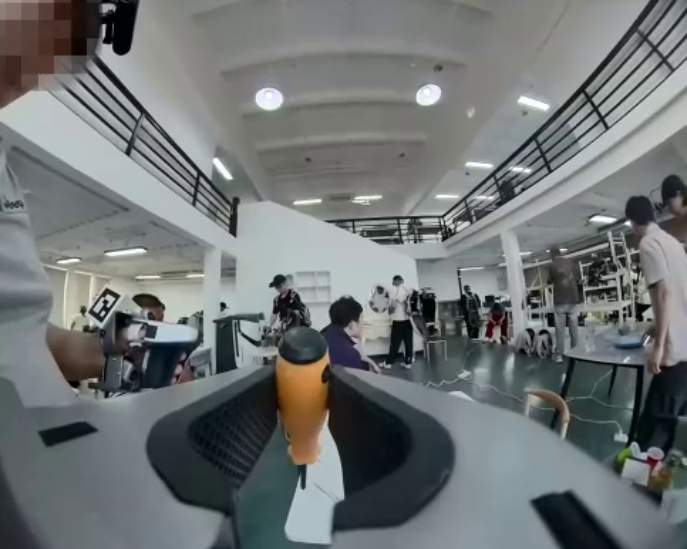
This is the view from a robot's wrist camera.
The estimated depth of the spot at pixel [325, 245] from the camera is 448 cm.
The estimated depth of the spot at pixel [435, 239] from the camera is 677 cm.
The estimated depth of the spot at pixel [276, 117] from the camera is 475 cm.
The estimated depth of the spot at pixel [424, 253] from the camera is 606 cm.
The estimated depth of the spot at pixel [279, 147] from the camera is 583 cm.
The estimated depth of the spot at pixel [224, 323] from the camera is 289 cm.
